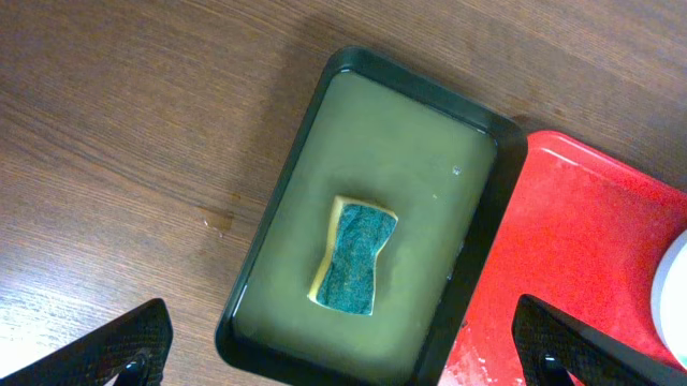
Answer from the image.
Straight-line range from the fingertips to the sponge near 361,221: 19.5cm.
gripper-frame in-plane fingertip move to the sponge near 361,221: 1.4cm right, 7.6cm down.
